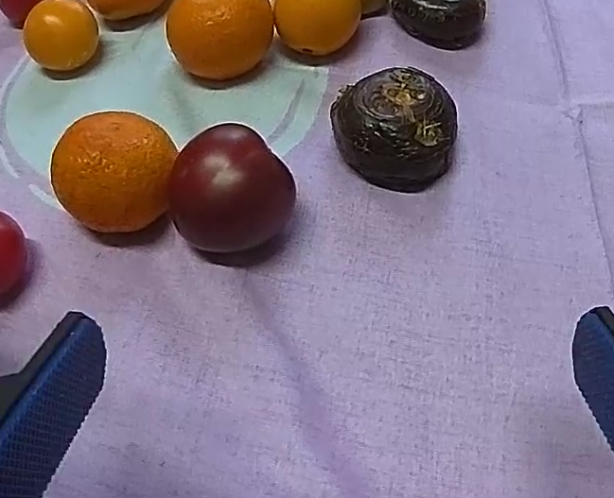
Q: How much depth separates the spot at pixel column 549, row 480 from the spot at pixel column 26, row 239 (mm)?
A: approximately 56 millimeters
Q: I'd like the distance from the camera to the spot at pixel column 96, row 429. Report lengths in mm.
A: approximately 157 millimeters
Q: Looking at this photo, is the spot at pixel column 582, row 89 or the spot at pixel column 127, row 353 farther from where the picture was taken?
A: the spot at pixel column 582, row 89
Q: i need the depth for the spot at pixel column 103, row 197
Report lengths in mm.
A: approximately 176 millimeters
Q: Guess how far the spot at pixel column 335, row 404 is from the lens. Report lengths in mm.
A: approximately 159 millimeters
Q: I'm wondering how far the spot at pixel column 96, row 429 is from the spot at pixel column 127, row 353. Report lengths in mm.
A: approximately 26 millimeters
